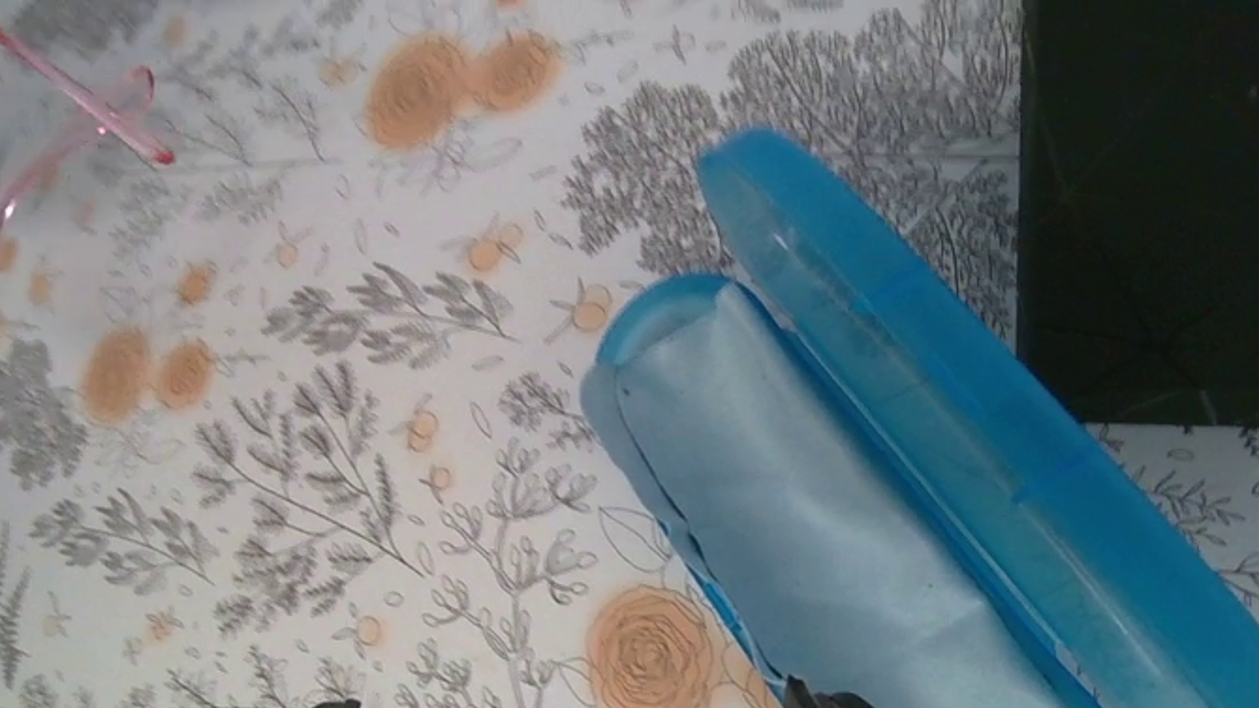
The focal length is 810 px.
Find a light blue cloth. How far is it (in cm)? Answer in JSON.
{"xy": [872, 620], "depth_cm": 20.3}
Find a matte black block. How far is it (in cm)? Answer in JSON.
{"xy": [1182, 310], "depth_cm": 15.6}
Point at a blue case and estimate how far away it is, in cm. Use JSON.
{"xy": [1100, 586], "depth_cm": 12.5}
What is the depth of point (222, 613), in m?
0.29
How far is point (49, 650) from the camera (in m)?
0.32
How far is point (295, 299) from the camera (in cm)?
30.4
